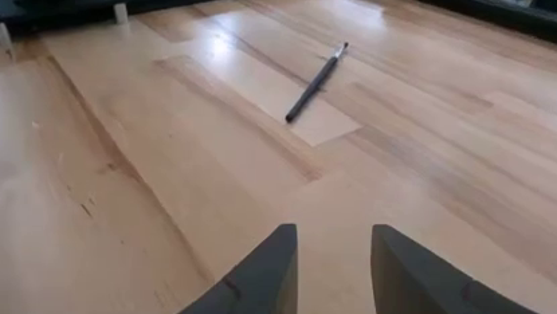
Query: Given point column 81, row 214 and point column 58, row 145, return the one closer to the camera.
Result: point column 81, row 214
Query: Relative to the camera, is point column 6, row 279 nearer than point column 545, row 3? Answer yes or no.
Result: yes
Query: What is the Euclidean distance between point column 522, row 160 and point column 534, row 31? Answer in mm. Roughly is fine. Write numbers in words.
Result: two hundred twenty-five millimetres
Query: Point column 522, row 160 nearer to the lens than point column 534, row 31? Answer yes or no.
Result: yes
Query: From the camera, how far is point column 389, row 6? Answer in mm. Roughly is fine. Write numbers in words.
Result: four hundred eighty-five millimetres
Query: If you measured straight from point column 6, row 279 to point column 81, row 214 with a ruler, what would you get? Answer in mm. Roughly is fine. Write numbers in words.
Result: forty-two millimetres
